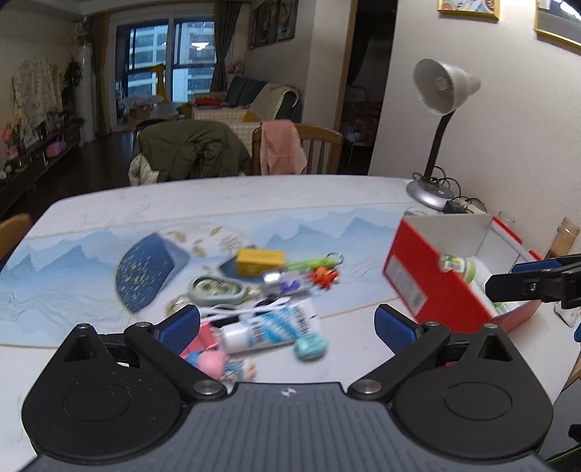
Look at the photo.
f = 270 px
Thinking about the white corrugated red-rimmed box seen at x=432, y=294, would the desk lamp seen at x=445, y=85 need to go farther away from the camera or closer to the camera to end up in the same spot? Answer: Closer
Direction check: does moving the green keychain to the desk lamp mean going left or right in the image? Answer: Right
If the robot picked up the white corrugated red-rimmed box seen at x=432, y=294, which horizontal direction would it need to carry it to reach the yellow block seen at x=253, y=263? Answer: Left
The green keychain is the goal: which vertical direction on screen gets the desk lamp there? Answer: Down
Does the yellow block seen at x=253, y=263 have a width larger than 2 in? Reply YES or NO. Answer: NO
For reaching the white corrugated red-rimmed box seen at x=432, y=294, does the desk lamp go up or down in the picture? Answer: Down
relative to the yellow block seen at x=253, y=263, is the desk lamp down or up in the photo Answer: Up
